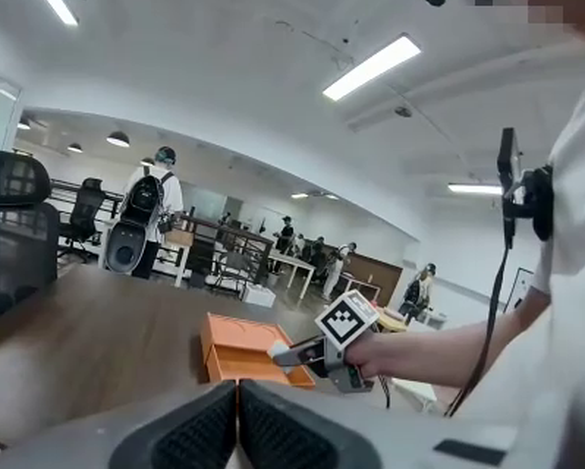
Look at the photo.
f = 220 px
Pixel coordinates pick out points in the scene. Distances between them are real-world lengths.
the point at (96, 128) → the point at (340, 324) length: 5.55 m.
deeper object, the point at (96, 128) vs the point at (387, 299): The point at (387, 299).
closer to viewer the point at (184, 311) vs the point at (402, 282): The point at (184, 311).
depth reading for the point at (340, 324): 0.33 m.
